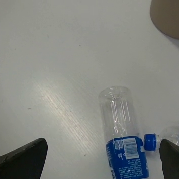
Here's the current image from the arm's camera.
Query: find the forward offset of the white-capped bottle seen at (126, 160) from the fingertips along the approach axis
Measure in centimetres.
Result: 6.6 centimeters.
Query: lateral delta fingertips to the white-capped bottle seen at (126, 160)
Measure in centimetres.
Result: Right: 3.0 centimeters.
